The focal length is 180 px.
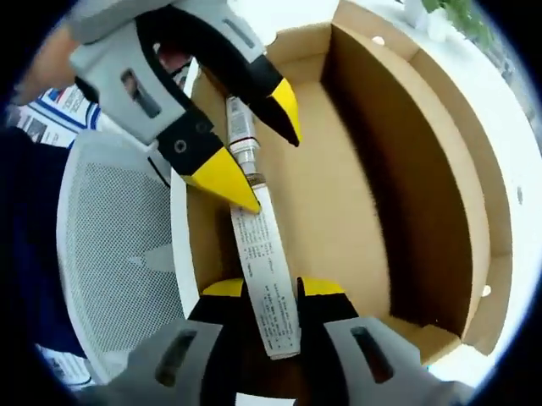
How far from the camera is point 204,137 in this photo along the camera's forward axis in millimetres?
68

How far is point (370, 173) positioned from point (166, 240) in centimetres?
28.1

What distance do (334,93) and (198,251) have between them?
8.54 inches

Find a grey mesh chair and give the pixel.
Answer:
[110,245]

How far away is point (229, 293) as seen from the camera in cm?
8.2

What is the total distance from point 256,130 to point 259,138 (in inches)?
0.48

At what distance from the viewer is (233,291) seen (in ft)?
0.277

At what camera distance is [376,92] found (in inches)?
4.29

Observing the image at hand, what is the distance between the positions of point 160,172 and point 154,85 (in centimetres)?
22.8

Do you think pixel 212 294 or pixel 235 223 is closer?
pixel 212 294

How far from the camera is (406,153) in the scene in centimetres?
10.0

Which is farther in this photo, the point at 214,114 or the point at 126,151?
the point at 126,151

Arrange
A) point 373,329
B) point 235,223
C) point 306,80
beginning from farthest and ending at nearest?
1. point 306,80
2. point 235,223
3. point 373,329

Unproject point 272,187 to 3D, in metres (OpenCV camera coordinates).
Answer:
(0.001, -0.012, 0.175)

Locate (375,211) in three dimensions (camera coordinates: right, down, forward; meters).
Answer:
(0.095, 0.010, 0.143)

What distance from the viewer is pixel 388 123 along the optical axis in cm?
11.1

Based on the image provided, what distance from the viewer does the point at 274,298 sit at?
86 mm

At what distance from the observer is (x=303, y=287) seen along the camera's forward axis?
0.091m

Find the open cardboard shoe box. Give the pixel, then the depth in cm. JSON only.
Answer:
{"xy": [423, 169], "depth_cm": 8.5}
